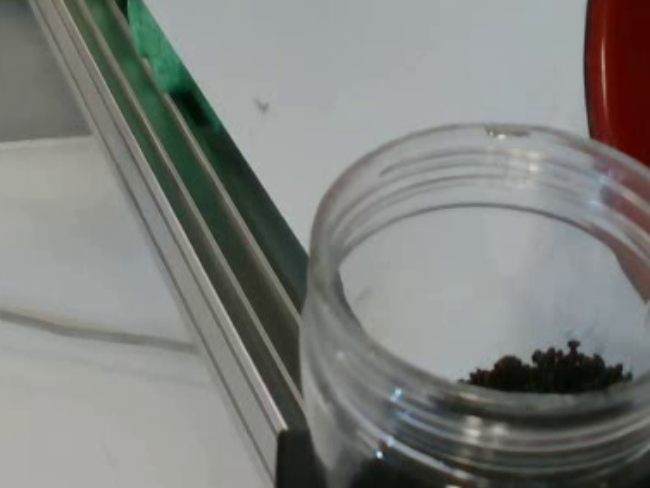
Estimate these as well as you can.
- farthest of the surface at (280, 192) and the surface at (247, 292): the surface at (247, 292)
- the surface at (25, 240) camera distance: 0.78 metres
- depth order the surface at (366, 92) vs the surface at (25, 380) - farther: the surface at (25, 380)
